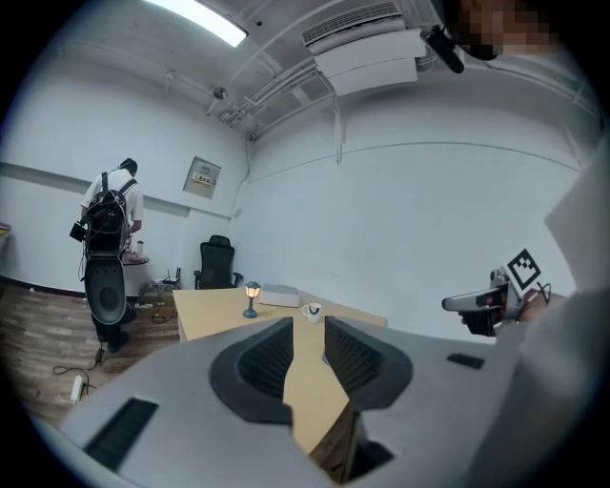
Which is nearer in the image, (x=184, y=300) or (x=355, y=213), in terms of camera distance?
(x=184, y=300)

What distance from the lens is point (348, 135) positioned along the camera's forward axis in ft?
4.175

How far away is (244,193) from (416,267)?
2.525 metres

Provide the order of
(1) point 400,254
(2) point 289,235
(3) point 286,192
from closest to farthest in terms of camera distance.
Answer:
(1) point 400,254, (2) point 289,235, (3) point 286,192

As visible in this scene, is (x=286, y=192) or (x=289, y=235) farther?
(x=286, y=192)

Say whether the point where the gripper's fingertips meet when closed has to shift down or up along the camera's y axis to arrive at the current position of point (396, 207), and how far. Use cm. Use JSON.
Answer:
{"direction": "up", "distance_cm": 32.3}

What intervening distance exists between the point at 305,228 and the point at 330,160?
753 mm

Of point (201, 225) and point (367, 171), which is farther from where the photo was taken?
point (201, 225)

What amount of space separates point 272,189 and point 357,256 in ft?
4.658

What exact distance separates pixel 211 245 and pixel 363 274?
80.34 inches

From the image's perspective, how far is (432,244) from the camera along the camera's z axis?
2.544 feet

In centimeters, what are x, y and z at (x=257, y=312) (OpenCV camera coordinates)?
(-26.8, 38.6, 73.8)

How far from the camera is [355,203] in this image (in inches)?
45.00

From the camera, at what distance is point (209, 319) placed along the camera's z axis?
0.535 meters

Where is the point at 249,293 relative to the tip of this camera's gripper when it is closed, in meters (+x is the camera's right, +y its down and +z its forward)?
(-0.285, 0.191, 0.548)

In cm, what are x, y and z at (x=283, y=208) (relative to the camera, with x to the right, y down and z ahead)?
(-25.9, -41.5, 164.7)

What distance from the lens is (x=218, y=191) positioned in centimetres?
204.5

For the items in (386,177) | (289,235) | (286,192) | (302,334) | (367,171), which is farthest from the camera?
(286,192)

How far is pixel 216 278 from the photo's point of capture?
1.924 metres

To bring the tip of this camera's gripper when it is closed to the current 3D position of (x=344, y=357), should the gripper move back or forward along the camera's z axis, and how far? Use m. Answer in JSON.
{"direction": "back", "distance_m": 0.032}

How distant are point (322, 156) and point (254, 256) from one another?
1.476m

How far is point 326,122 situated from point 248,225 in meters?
1.762

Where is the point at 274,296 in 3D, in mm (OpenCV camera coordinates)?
(-195, 340, 869)

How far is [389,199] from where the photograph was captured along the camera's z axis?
0.981 m

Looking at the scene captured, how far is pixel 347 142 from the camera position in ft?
4.196

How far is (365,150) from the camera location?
1.137m

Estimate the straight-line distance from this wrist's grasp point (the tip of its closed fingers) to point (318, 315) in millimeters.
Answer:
712
